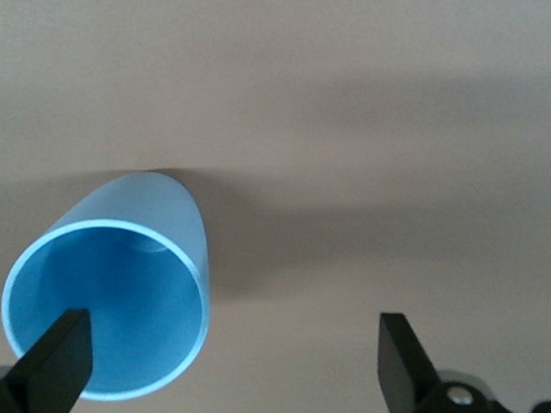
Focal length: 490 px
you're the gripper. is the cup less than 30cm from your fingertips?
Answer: yes
